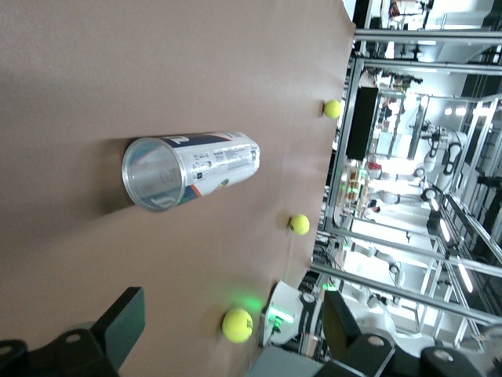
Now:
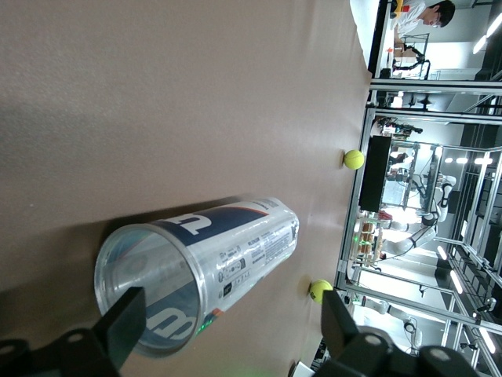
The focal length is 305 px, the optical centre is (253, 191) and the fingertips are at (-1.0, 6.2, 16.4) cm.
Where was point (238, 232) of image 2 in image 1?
[207, 147]
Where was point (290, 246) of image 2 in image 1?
[250, 164]
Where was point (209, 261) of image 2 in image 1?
[187, 157]
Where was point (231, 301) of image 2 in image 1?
[204, 187]
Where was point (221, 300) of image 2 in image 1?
[195, 180]
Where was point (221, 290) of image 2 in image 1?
[195, 174]
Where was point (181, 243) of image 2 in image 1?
[170, 146]
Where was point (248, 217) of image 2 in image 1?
[215, 140]
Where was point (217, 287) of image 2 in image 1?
[192, 172]
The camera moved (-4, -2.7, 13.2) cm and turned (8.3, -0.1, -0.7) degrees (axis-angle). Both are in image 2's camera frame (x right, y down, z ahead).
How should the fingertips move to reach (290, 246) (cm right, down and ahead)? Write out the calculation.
Same point in image 1: (250, 164)
Lens distortion: small
Corrected for the turn = (250, 164) rotated by (-8.3, 0.1, 0.7) degrees = (251, 208)
Parallax in x = 251 − 290 = -39 px
Pixels from centre = 251 − 253 = -2 px
Depth = (focal length × move right − pixels from centre × move ahead) ÷ parallax = (305 × (-4) − (-2) × 13.2) ÷ (-39) = (-1220 − (-26.4)) ÷ (-39) = -1193.6 ÷ (-39) = 30.6 cm
Right of the camera = (x − centre x) × depth ÷ focal length = (290 − 253) × 30.6 ÷ 305 = 3.7 cm
Down from the camera = (y − centre y) × depth ÷ focal length = (246 − 191) × 30.6 ÷ 305 = 5.5 cm
Offset = (right, down, depth) − fingertips = (3.7, 5.5, 30.6) − (-1.0, 6.2, 16.4) = (4.7, -0.7, 14.2) cm
Would closing now pinch that exact spot? no
